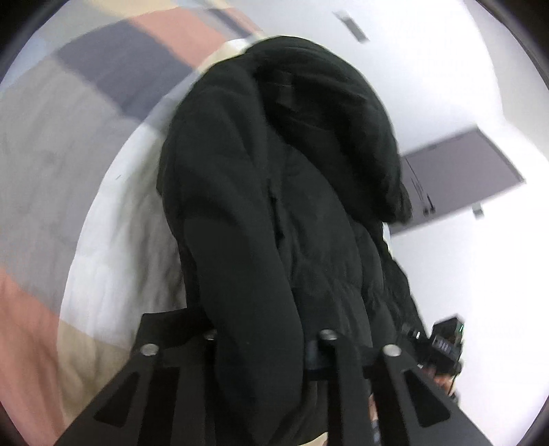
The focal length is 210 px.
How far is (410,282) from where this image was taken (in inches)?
48.48

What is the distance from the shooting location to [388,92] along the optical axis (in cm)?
131.5

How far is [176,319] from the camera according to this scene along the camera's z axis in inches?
3.14

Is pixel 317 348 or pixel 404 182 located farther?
pixel 404 182

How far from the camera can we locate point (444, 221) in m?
1.199

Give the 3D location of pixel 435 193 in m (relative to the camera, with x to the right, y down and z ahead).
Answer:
(1.368, -0.380, 1.347)

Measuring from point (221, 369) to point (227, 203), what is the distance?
6.3 cm

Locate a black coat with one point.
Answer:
(275, 206)

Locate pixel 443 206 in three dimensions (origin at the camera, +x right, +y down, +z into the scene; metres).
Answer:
(1.359, -0.253, 1.248)

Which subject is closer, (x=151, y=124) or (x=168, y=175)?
(x=168, y=175)

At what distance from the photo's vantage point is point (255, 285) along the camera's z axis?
7.5 cm

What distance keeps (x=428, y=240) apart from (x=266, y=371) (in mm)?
1668

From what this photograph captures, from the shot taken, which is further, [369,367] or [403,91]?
[403,91]

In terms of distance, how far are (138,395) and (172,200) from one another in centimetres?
8.0

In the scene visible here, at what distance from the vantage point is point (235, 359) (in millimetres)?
64

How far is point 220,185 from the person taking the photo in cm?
8.1

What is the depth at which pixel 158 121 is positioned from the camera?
0.132 meters

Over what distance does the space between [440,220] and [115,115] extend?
1801 mm
